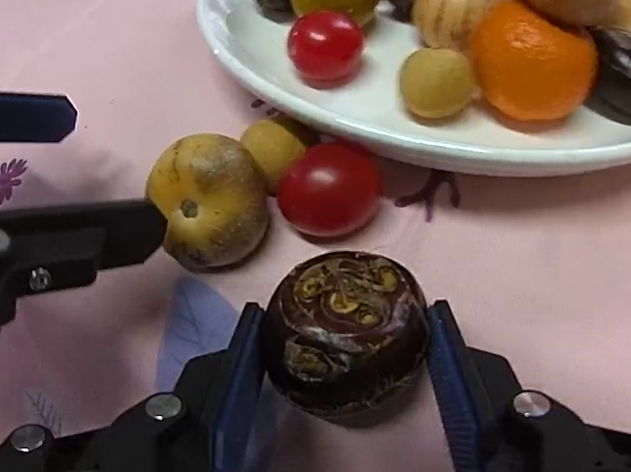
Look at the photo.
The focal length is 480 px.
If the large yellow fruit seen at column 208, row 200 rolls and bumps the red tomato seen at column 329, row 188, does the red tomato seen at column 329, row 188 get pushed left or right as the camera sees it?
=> right
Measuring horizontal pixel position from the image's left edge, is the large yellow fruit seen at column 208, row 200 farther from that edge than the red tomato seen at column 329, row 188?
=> no
